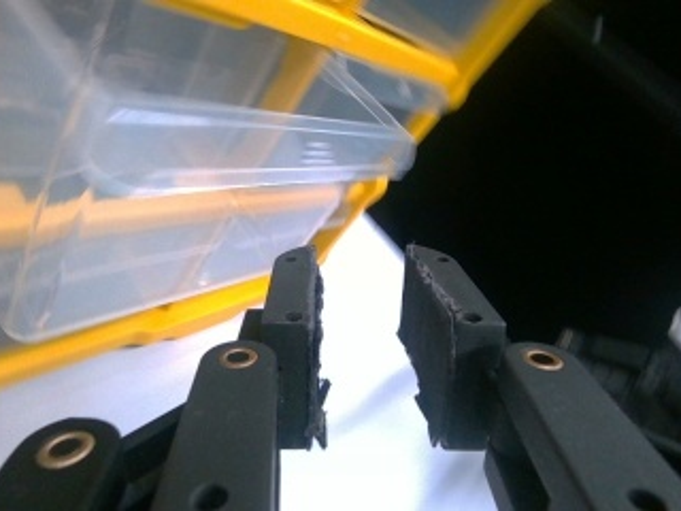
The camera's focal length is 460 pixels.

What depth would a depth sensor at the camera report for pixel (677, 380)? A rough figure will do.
Approx. 288 mm
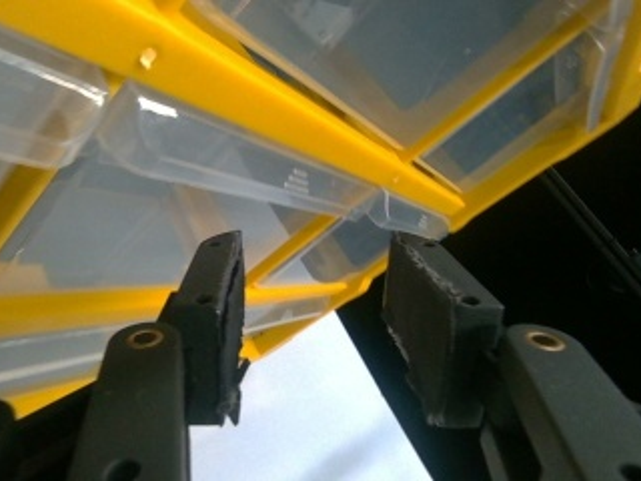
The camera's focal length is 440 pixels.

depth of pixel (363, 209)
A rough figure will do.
Approx. 181 mm
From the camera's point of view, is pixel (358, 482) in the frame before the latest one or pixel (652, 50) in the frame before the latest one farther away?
Pixel (652, 50) in the frame before the latest one
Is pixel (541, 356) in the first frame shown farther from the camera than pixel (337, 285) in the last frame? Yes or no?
No
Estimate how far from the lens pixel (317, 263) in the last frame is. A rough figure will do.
Approx. 241 mm
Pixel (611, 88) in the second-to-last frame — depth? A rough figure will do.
Approx. 890 mm
